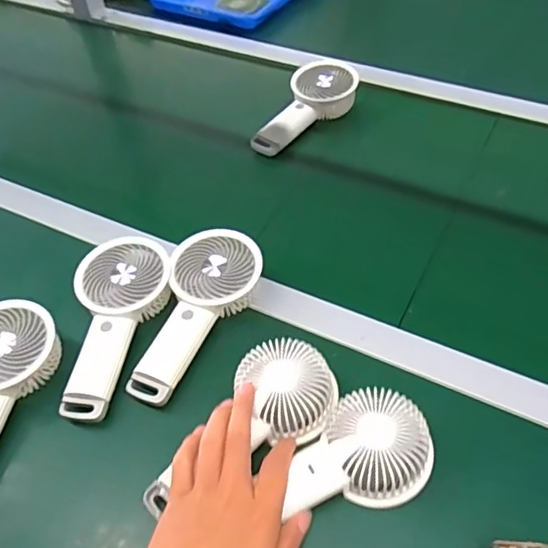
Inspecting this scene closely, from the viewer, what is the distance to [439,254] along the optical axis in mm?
577

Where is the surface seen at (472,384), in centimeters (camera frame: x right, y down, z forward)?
(17.5, 9.7, 45.7)

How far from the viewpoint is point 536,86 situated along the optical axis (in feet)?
3.377

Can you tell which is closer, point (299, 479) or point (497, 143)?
point (299, 479)

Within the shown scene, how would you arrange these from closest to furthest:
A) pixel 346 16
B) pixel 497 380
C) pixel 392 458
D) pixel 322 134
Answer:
pixel 392 458
pixel 497 380
pixel 322 134
pixel 346 16

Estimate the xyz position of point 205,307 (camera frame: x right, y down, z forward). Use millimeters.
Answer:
(-63, 32, 496)

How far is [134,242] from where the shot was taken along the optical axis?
0.547 metres

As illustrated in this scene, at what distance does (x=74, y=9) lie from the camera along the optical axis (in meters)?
1.008

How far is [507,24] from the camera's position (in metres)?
1.039

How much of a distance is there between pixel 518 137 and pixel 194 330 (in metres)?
0.509

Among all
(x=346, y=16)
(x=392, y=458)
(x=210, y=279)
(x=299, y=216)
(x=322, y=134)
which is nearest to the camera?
(x=392, y=458)

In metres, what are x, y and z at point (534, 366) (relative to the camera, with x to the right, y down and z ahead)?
(0.246, 0.087, 0.490)

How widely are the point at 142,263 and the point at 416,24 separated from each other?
87.0cm

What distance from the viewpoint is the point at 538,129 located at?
0.718 metres

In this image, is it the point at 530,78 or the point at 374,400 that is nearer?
the point at 374,400

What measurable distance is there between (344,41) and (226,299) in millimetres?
856

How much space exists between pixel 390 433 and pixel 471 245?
0.278 meters

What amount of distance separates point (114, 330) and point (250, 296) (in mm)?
132

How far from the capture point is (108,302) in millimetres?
507

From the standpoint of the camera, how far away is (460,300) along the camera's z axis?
21.11 inches

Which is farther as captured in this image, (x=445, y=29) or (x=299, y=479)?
(x=445, y=29)

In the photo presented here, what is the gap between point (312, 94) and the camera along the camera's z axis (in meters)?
0.749

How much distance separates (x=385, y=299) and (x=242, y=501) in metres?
0.267
